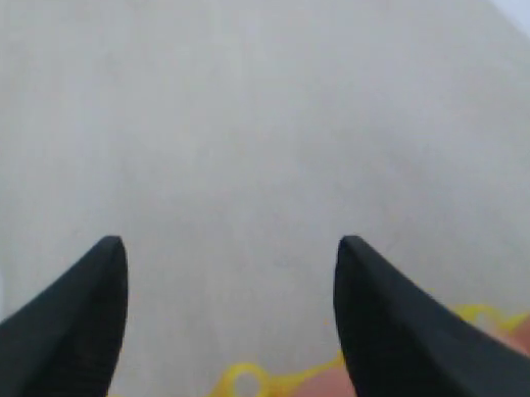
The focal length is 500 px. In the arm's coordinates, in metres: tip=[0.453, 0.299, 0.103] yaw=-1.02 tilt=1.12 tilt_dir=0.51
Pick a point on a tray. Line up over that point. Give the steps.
Tray: pixel (245, 384)
Where the gripper would land: below the image
Gap right in the image ≈ 0.016 m
Gap up in the image ≈ 0.011 m
Image right, in the arm's axes = (cos(yaw), sin(yaw)) = (cos(-1.02), sin(-1.02)) = (0.523, -0.852)
Image up, in the arm's axes = (-sin(yaw), cos(yaw)) = (0.852, 0.523)
Move = gap right * image right + gap up * image up = 0.016 * (0.523, -0.852) + 0.011 * (0.852, 0.523) = (0.018, -0.008) m
New position = tip + move = (0.453, 0.299) + (0.018, -0.008) = (0.471, 0.291) m
Length of the move = sqrt(0.018^2 + (-0.008)^2) = 0.01970 m
Lined up already (within 0.02 m)? 0.01970 < 0.02, so yes
